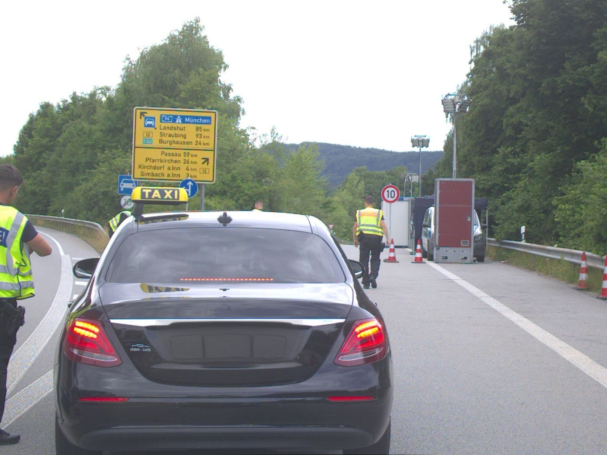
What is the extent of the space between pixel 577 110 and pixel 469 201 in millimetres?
4892

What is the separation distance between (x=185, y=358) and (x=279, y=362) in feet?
1.51

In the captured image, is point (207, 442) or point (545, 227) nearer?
point (207, 442)

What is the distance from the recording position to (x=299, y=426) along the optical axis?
20.7ft

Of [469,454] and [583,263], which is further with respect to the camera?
[583,263]

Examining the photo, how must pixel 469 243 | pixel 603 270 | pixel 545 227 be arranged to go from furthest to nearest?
pixel 545 227
pixel 469 243
pixel 603 270

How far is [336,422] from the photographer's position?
6.23 m

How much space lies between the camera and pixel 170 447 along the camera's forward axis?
6.29 m

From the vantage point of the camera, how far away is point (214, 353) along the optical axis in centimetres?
635

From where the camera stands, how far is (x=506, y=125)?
60120 mm

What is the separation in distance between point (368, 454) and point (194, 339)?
102 cm

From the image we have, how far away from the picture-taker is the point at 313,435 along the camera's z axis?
6.38 m

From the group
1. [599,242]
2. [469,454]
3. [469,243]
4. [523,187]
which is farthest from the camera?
[523,187]

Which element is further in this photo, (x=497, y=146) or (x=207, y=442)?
(x=497, y=146)

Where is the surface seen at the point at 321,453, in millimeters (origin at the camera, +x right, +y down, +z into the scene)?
(85, 1091, 6310)

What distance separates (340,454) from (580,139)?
37.2 m

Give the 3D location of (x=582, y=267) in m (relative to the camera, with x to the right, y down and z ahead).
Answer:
(6.37, 0.90, 29.56)

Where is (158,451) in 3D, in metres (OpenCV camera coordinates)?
(-0.69, 1.06, 6.21)

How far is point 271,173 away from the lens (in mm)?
63774

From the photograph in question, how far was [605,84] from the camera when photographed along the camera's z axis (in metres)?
40.3

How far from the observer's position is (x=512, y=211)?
48770mm

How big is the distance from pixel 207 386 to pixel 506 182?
53178mm

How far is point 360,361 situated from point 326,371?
19 centimetres
